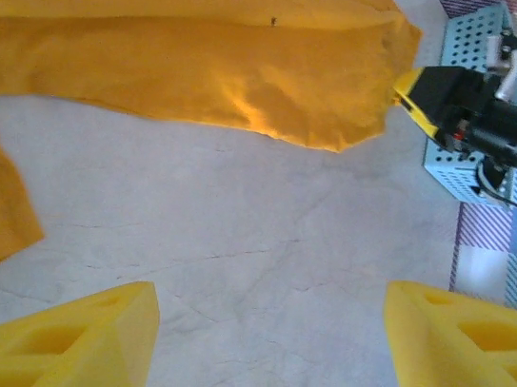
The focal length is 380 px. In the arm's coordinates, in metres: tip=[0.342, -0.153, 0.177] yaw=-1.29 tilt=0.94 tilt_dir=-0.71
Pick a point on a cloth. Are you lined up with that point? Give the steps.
Cloth: at (266, 32)
Going straight down, the gripper lands at: (47, 229)
Error right in the image ≈ 0.163 m
Error up in the image ≈ 0.142 m
Image right, in the arm's axes = (cos(yaw), sin(yaw)) = (cos(-1.29), sin(-1.29)) = (0.277, -0.961)
Image up, in the arm's axes = (-sin(yaw), cos(yaw)) = (0.961, 0.277)
Move = error right * image right + error up * image up = 0.163 * (0.277, -0.961) + 0.142 * (0.961, 0.277) = (0.182, -0.117) m
Target = tip + move = (0.342, -0.153) + (0.182, -0.117) = (0.524, -0.270) m
Length of the move = sqrt(0.182^2 + (-0.117)^2) = 0.216 m
Lined up (within 0.02 m)? 0.216 >= 0.02, so no
